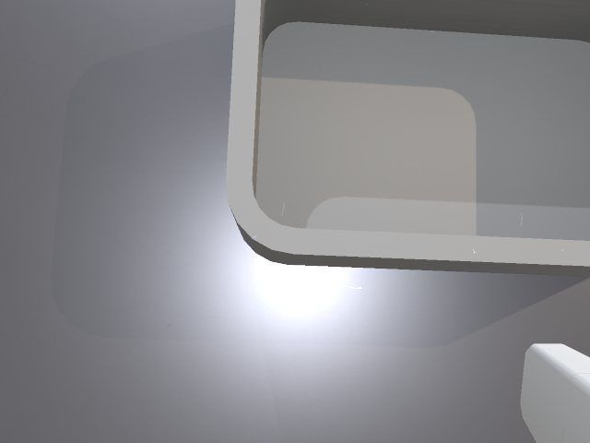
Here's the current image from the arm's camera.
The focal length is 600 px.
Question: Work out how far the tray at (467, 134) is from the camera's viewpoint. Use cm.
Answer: 21.6

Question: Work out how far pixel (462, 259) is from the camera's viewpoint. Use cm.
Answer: 16.3

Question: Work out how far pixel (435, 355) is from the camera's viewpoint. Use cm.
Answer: 20.8

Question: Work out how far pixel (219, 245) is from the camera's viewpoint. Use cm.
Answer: 20.9

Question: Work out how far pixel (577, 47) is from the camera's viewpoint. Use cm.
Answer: 22.2

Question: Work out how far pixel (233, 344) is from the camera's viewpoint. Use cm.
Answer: 20.5

